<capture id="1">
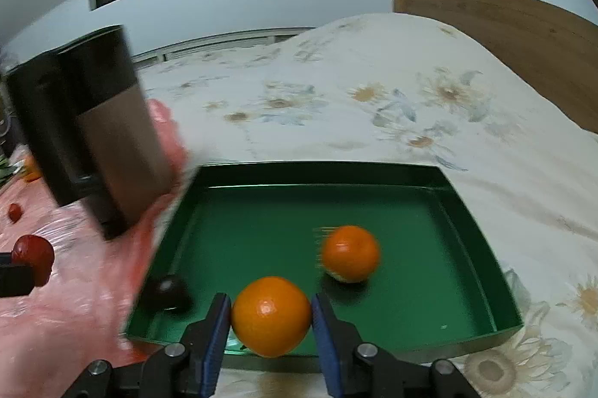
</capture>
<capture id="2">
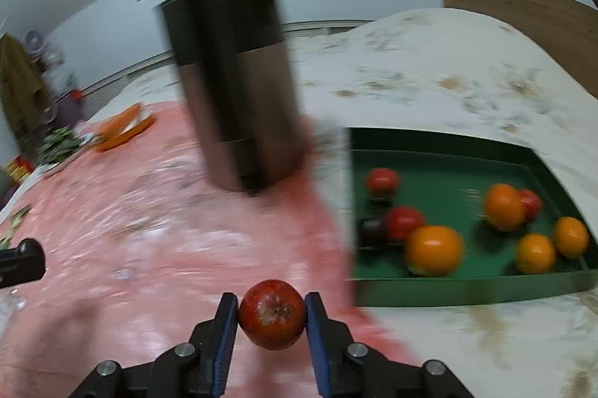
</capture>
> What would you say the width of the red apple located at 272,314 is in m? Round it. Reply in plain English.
0.03 m wide.
